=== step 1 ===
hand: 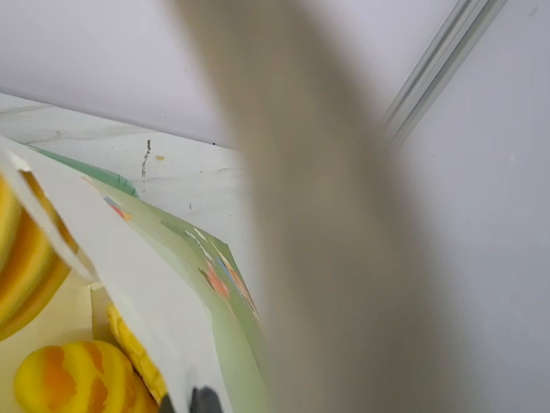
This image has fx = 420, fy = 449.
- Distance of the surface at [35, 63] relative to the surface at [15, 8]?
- 7.0 centimetres.
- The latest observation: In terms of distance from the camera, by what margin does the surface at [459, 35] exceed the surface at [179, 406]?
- 45.0 centimetres.
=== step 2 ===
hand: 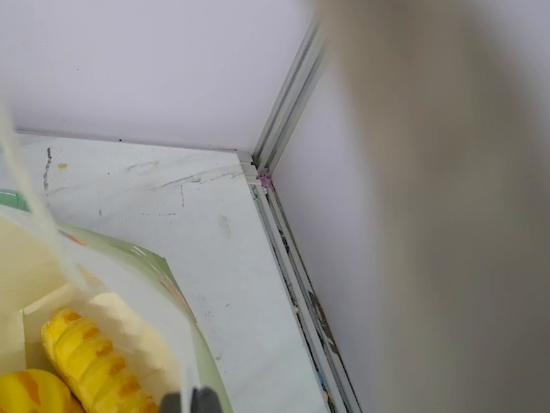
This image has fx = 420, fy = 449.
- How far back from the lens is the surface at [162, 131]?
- 59.2 centimetres.
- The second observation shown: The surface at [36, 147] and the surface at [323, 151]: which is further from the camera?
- The surface at [323, 151].
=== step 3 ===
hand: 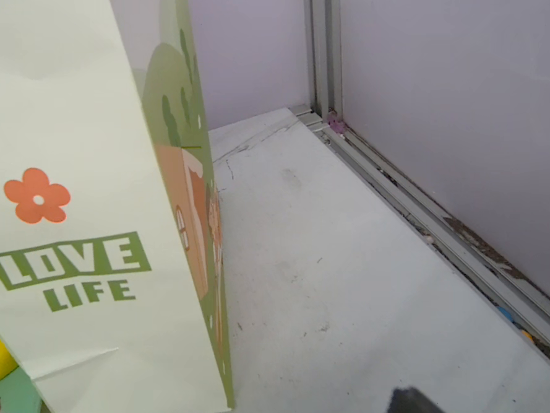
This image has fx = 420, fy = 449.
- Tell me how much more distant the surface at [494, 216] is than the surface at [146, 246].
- 21.7 centimetres.
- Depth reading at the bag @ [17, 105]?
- 13.0 centimetres.
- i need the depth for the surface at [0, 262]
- 16.8 centimetres.
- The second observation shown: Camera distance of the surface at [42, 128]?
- 51.7 centimetres.
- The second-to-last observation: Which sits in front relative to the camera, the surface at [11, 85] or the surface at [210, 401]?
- The surface at [210, 401].
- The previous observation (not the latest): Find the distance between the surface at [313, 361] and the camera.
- 48.8 centimetres.
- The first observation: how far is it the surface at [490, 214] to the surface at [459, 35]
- 20.1 centimetres.
